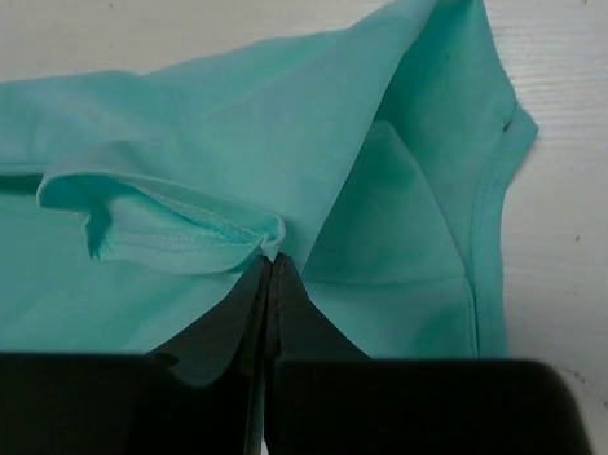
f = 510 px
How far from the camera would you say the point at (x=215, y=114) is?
approx. 27.8 cm
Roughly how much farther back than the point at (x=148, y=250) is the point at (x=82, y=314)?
approx. 4.7 cm
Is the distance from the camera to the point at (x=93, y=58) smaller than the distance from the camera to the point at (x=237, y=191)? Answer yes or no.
no
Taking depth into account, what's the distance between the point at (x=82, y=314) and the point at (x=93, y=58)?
approx. 17.3 cm
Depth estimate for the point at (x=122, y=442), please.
approx. 3.1 cm
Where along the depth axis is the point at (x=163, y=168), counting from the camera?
approx. 27.6 cm
